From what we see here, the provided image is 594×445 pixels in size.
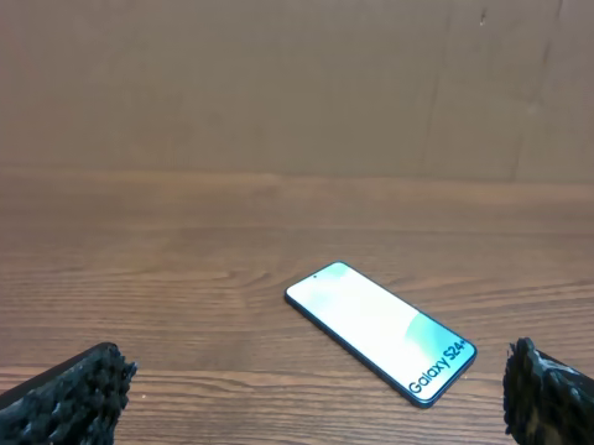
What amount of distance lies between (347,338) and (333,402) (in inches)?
2.13

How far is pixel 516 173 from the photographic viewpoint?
611mm

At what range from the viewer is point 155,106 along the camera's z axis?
0.594m

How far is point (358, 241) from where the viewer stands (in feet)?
1.507

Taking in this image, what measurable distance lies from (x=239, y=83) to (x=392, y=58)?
216 mm

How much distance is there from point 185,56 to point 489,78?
0.424m

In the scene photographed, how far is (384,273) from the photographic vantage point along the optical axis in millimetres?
405

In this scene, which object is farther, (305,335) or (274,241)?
(274,241)

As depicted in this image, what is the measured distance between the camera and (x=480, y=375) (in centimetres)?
29.5

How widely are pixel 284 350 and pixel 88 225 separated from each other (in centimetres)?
30.6

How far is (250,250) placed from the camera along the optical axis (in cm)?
44.4

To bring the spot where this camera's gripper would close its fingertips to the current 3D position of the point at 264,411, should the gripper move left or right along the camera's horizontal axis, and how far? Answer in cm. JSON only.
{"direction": "left", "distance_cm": 2.7}

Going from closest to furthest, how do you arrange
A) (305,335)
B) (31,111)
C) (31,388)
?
(31,388) → (305,335) → (31,111)

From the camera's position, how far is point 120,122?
1.996ft

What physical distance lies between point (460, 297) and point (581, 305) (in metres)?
0.113

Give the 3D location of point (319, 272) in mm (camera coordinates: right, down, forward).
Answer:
(23, 49, 391)

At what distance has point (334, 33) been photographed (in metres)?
0.534

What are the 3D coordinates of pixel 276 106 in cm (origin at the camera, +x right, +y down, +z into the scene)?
(-2.8, -16.7, 58.3)

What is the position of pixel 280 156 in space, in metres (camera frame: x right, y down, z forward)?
(-0.024, -0.101, 0.619)

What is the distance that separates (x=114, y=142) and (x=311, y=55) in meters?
0.323

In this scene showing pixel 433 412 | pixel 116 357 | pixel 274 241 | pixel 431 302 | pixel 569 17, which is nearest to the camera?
pixel 116 357

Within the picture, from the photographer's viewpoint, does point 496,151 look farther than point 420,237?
Yes

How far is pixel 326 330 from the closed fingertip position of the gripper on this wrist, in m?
0.244

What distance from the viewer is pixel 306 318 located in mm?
350

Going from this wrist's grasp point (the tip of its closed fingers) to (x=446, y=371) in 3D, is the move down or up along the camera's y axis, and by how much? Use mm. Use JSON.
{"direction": "down", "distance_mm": 76}

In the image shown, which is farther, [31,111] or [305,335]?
[31,111]

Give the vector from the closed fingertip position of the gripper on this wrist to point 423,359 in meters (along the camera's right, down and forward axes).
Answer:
(0.091, 0.069, 0.202)
